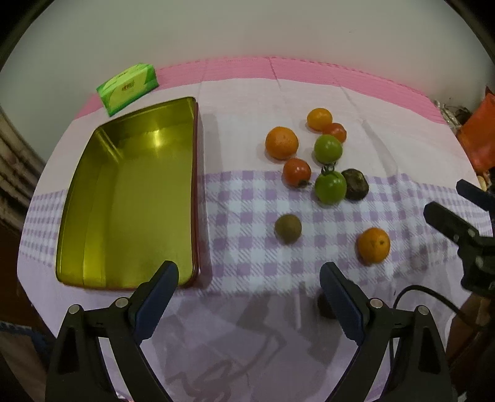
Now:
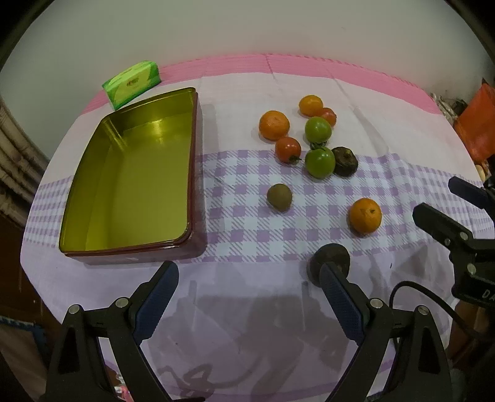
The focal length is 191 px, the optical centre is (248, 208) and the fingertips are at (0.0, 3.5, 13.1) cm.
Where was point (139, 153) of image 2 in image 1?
[135, 167]
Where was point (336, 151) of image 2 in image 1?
[347, 174]
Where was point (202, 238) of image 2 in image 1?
[207, 271]
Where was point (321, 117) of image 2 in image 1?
[332, 135]
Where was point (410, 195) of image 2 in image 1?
[417, 219]
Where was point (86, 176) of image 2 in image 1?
[80, 191]
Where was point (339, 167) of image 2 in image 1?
[350, 192]
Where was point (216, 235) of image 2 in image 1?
[221, 268]
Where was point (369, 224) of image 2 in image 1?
[378, 255]
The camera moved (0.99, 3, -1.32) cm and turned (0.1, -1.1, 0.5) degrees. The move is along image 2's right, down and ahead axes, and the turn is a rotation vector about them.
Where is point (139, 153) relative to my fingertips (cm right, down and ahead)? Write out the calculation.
Match in image 1: (135, 167)
Lens distortion: too large to triangulate
Depth by eye ≈ 23.8 cm
Right of the camera ≈ -16.0 cm
Down from the camera ≈ -8.1 cm
Offset = (right, down, depth) - fingertips = (-16.0, -8.1, 23.8) - (0.0, 3.5, 13.1) = (-16.0, -11.6, 10.7) cm
Would the fingertips close on that exact spot? no
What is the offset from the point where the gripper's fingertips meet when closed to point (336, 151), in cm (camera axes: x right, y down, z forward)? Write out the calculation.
Match in image 1: (347, 174)
Lens distortion: too large to triangulate
Depth by eye ≈ 20.5 cm
Right of the camera ≈ 10.7 cm
Down from the camera ≈ -7.0 cm
Offset = (right, down, depth) - fingertips = (10.7, -7.0, 20.5) - (0.0, 3.5, 13.1) = (10.7, -10.5, 7.4) cm
Would the fingertips close on that exact spot? no
